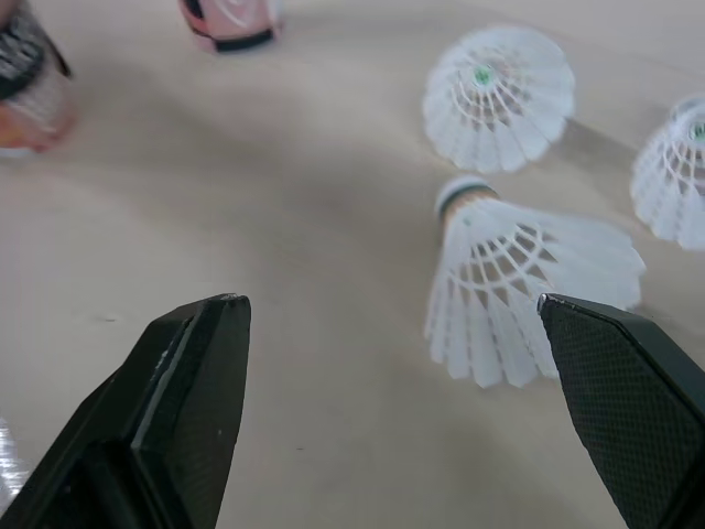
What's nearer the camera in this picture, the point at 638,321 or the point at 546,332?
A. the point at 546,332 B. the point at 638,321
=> B
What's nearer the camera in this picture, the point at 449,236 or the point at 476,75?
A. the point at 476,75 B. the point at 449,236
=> B
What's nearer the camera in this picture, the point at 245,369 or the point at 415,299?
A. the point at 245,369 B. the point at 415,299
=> A
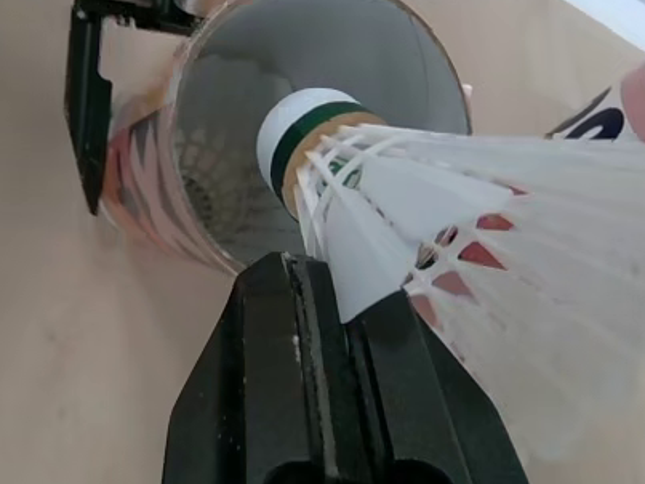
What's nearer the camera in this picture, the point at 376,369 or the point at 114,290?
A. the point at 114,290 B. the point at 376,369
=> B
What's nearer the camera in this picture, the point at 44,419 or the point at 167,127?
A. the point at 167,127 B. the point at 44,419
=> A
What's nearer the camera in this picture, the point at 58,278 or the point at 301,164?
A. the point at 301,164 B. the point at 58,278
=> A
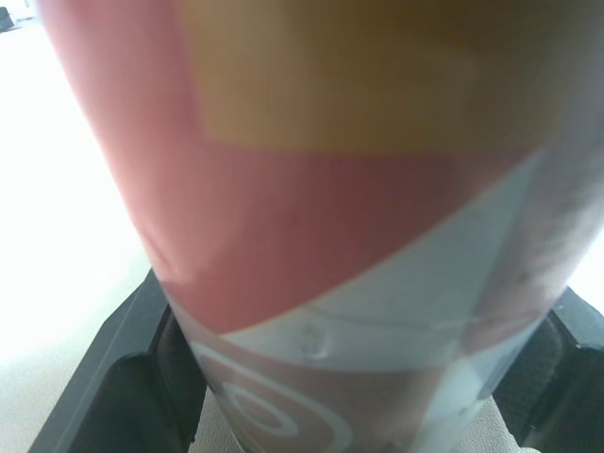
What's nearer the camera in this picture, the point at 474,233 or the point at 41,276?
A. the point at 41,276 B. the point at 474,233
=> B
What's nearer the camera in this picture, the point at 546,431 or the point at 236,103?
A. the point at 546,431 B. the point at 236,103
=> B
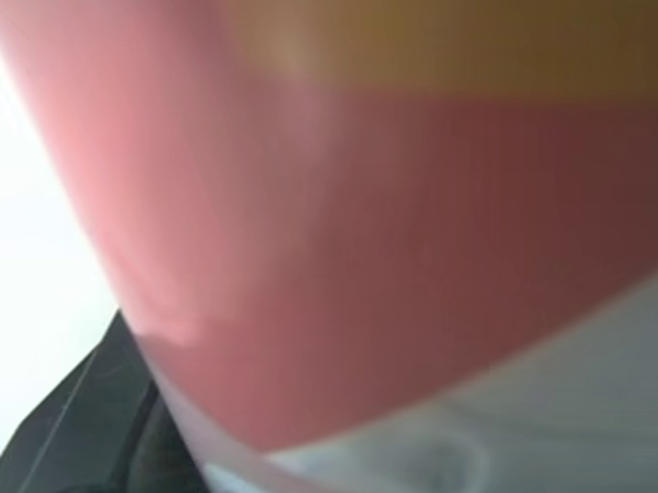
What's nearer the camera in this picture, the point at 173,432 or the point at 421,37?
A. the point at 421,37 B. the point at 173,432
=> A
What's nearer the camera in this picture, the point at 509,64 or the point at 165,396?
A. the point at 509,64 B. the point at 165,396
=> A
